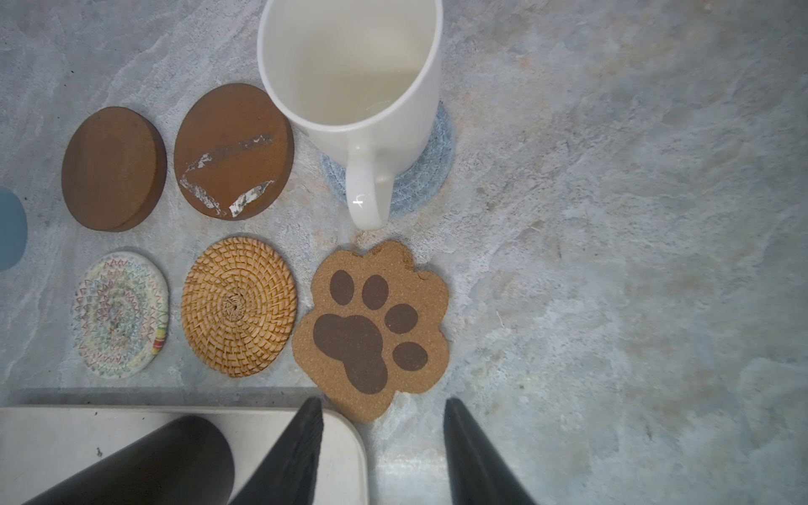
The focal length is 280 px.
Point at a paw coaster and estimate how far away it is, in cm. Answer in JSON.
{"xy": [368, 346], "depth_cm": 21.1}
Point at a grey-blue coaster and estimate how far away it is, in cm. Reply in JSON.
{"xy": [416, 184], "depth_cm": 21.2}
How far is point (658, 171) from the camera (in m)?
0.189
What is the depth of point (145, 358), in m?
0.246
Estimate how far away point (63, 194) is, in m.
0.271
